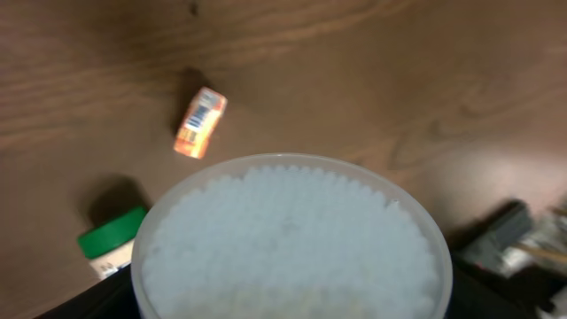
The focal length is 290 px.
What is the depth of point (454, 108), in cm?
47.7
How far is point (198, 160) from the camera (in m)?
0.353
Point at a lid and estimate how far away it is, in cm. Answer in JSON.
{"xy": [107, 237], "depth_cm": 27.2}
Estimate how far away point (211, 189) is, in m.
0.092
